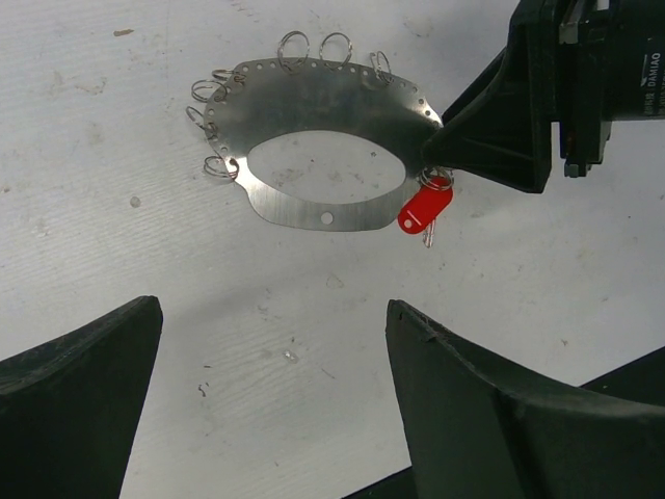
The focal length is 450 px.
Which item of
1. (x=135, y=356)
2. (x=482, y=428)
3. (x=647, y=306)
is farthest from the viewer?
(x=647, y=306)

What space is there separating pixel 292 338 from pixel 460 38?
254 mm

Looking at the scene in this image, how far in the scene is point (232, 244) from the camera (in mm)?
295

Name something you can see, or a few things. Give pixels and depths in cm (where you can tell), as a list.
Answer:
- keyring [328, 99]
- red key [423, 208]: 33.3 cm

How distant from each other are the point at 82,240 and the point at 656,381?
45.5cm

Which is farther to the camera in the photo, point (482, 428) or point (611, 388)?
point (611, 388)

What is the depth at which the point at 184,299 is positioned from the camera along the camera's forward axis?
0.285 metres

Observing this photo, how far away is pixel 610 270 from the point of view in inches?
15.10

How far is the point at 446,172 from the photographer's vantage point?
338mm

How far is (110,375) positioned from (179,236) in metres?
0.193

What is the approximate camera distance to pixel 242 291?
0.973ft

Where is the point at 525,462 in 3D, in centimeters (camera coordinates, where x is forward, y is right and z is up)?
(6.4, 2.6, -2.9)

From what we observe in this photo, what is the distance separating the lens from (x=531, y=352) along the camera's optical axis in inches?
14.20

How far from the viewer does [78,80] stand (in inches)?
10.58

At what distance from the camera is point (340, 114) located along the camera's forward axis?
1.046ft

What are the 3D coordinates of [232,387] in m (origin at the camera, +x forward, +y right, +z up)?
(0.293, -0.067, -0.092)

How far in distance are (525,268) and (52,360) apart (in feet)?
1.125

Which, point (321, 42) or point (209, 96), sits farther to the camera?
point (321, 42)
